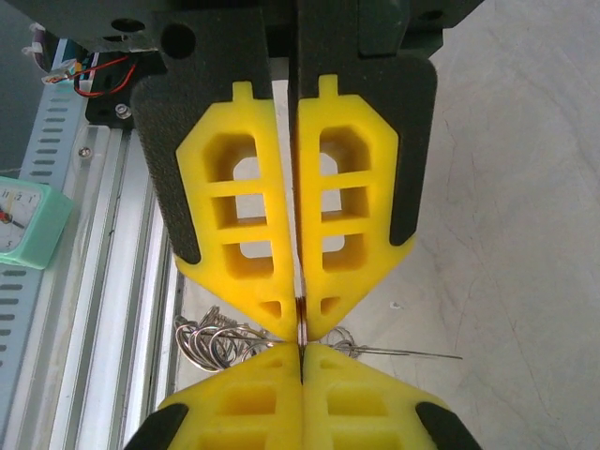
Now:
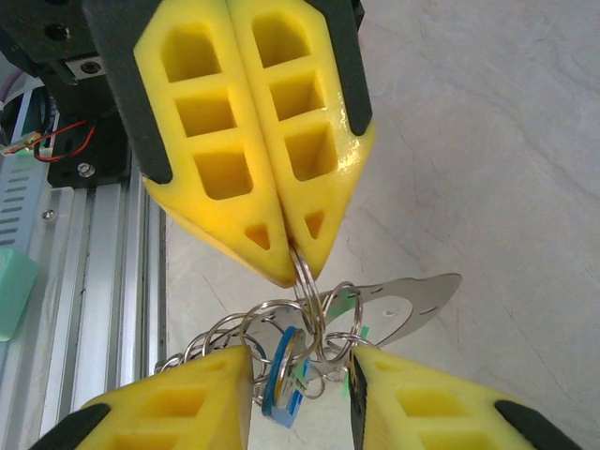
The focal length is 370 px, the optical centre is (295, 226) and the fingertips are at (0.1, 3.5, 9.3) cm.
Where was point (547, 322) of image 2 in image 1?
[547, 340]
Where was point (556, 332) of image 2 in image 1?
[553, 352]
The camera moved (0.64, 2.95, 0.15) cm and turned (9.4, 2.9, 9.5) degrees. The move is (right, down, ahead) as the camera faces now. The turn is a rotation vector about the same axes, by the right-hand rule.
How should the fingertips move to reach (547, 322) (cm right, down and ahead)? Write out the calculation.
In image 1: (547, 340)
Lens distortion: small
Without the rotation = (547, 340) rotated by (-9.4, -2.9, -9.5) degrees = (554, 361)
Parallax in y = 361 − 322 = 39 px
Pixels from centre = 361 − 226 = 135 px
Depth = (focal length × move down − pixels from centre × move ahead) ÷ parallax = (370 × 2.95 − 135 × 0.15) ÷ 39 = (1091.5 − 20.25) ÷ 39 = 1071.25 ÷ 39 = 27.5 cm
Right of the camera ≈ 19.0 cm
Down from the camera ≈ 7.2 cm
Offset = (right, down, depth) − fingertips = (19.0, 7.2, 27.5) − (0.1, 3.5, 9.3) = (18.9, 3.7, 18.2) cm
Between the fingers? no
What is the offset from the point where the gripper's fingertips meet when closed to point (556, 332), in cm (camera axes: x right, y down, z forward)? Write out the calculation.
In image 1: (553, 352)
Lens distortion: small
Without the rotation = (553, 352) rotated by (-9.4, -2.9, -9.5) degrees = (563, 372)
Parallax in y = 372 − 332 = 40 px
Pixels from centre = 372 − 226 = 146 px
Depth = (focal length × move down − pixels from centre × move ahead) ÷ parallax = (370 × 2.95 − 146 × 0.15) ÷ 40 = (1091.5 − 21.9) ÷ 40 = 1069.6 ÷ 40 = 26.7 cm
Right of the camera ≈ 19.1 cm
Down from the camera ≈ 7.8 cm
Offset = (right, down, depth) − fingertips = (19.1, 7.8, 26.7) − (0.1, 3.5, 9.3) = (19.0, 4.3, 17.4) cm
Between the fingers? no
